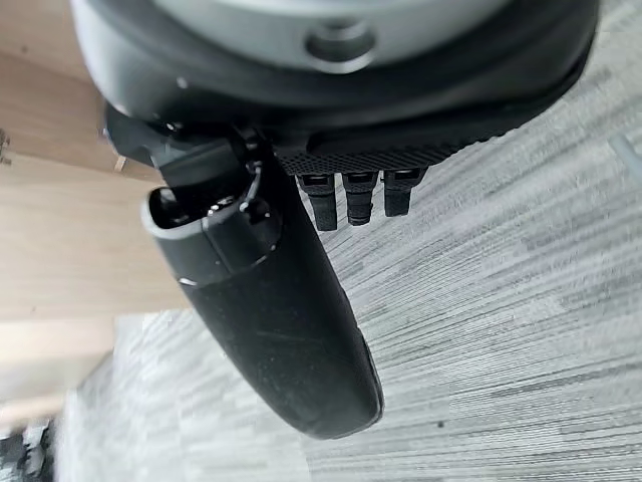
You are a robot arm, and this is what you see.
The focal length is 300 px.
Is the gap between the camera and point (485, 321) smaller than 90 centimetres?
yes

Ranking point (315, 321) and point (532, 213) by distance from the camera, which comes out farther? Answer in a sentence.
Point (532, 213) sits farther back.

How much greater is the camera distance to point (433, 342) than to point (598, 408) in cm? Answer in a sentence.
Depth difference is 18.4 centimetres.

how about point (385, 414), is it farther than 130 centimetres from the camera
no

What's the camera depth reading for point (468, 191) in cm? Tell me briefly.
Close to 59.8 centimetres.

